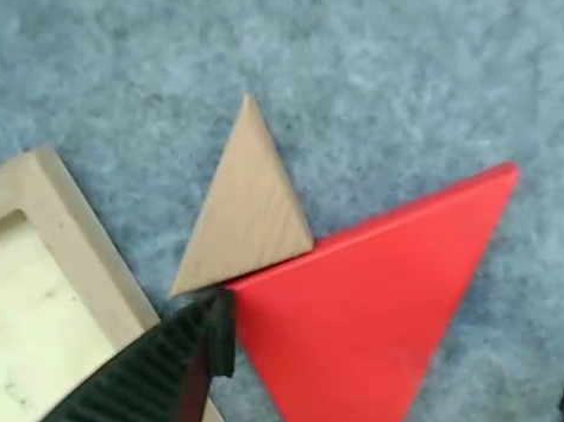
How far from the camera would you say the red triangle at column 374, row 313 is?
[a] 367 millimetres
[b] 201 millimetres
[c] 60 millimetres
[d] 109 millimetres
Answer: d
how far away is the point at column 144, row 369 from the camera in this shot
[a] 93 millimetres
[b] 51 millimetres
[c] 171 millimetres
[d] 27 millimetres
Answer: a
How far does the point at column 489, row 146 lie from the point of view of this shot?
[a] 350 millimetres
[b] 106 millimetres
[c] 59 millimetres
[d] 193 millimetres
Answer: b
Depth of the point at column 326, row 13 from the viewer?
[a] 382 millimetres
[b] 102 millimetres
[c] 198 millimetres
Answer: b
